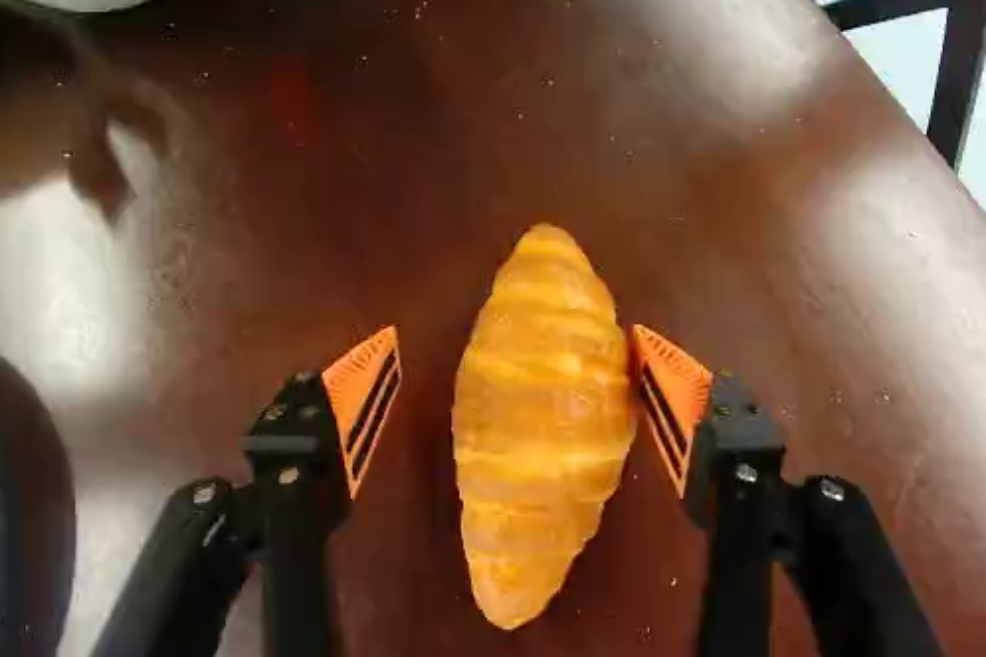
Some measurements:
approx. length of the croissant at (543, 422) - 139 mm
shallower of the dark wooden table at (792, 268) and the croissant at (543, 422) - the croissant
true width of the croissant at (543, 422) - 65 mm
